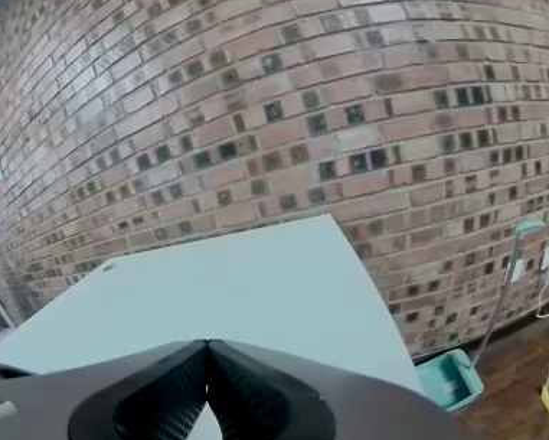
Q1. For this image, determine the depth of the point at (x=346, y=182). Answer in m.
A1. About 0.586 m

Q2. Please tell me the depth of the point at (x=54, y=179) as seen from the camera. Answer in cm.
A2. About 58.0 cm

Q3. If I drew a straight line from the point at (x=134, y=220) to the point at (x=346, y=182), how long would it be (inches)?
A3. About 26.2 in

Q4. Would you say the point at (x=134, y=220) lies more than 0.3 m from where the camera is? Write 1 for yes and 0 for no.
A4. 1

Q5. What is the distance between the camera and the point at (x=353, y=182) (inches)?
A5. About 23.0 in

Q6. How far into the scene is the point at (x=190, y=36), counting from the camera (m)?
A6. About 0.466 m

